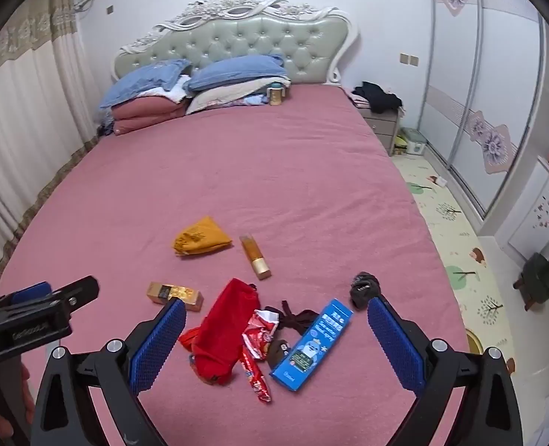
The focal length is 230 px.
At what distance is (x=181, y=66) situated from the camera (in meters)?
1.30

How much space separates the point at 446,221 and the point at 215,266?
4.844 feet

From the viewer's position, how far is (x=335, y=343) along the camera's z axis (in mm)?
366

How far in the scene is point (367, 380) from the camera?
307 mm

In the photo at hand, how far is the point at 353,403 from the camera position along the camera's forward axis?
0.28 m

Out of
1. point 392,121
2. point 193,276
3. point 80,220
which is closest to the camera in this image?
point 193,276

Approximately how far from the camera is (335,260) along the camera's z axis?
497 mm

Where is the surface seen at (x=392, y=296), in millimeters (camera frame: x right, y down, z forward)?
(251, 154, 418)

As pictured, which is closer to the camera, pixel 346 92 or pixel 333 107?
pixel 333 107

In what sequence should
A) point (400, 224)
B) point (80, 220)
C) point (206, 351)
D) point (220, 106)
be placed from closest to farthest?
1. point (206, 351)
2. point (400, 224)
3. point (80, 220)
4. point (220, 106)

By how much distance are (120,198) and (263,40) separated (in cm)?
150.6

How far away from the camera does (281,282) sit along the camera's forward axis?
47.0 cm

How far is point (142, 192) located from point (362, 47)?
191.5cm

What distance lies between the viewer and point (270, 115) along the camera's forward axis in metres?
1.14

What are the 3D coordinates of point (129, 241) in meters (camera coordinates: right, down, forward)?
(-0.435, 0.052, 0.582)

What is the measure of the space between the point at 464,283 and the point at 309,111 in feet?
4.30

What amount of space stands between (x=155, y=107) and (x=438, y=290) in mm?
1706

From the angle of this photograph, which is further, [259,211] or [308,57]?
[308,57]

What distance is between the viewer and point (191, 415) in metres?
0.28

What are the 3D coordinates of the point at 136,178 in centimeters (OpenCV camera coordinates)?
(-58.9, -19.9, 83.4)

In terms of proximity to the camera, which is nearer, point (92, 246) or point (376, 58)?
point (92, 246)

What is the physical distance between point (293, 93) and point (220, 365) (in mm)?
1603

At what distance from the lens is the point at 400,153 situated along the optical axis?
70.44 inches
